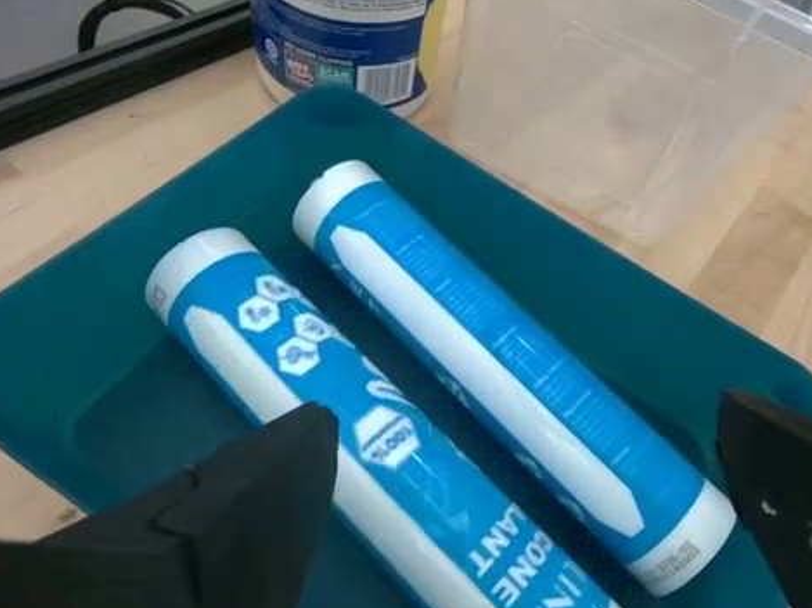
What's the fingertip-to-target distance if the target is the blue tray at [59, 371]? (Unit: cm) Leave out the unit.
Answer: 19.4
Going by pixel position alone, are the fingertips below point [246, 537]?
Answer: no
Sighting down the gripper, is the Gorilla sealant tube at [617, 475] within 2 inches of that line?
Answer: no
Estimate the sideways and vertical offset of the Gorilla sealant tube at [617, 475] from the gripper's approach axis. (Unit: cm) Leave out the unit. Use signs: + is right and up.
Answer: 4.5, -7.5
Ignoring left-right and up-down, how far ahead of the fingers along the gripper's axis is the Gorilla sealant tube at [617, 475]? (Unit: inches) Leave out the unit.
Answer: 3.2
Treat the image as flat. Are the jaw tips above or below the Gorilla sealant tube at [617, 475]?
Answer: above
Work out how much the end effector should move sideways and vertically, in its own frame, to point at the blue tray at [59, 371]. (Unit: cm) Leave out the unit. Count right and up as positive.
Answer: -16.6, -3.8
